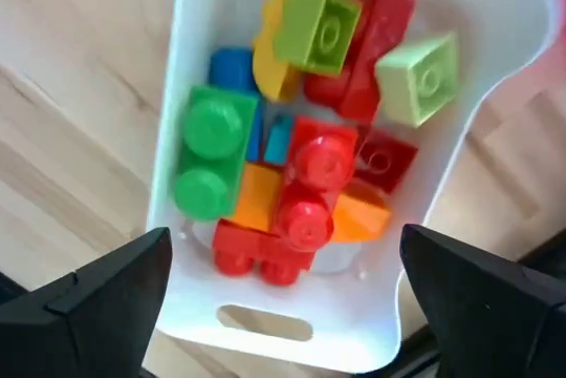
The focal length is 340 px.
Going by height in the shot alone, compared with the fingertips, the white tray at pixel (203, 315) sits lower.
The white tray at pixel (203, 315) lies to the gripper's left.
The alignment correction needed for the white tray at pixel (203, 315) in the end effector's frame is 1.7 in left and 3.0 in down.
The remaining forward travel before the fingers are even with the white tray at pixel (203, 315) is 2.1 in.
